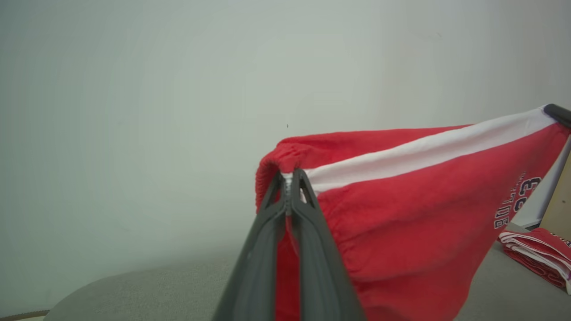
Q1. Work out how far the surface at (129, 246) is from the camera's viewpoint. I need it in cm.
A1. ~48.8 centimetres

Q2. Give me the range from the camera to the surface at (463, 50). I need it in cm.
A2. ~55.9 centimetres

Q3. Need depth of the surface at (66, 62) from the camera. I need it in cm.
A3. ~35.5 centimetres

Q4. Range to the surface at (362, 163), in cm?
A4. ~14.4 centimetres

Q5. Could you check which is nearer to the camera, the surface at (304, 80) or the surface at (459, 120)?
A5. The surface at (304, 80)

